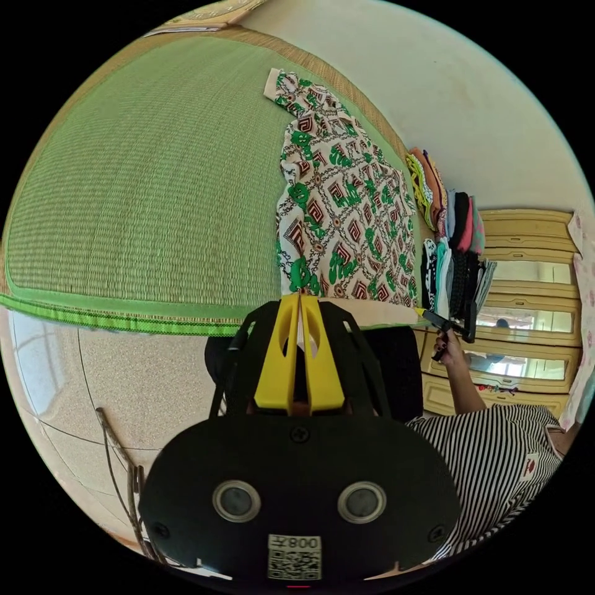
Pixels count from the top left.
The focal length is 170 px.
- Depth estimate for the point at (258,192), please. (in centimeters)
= 20.5
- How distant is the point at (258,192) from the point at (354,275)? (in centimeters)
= 23.2
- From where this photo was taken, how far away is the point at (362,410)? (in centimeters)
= 5.8
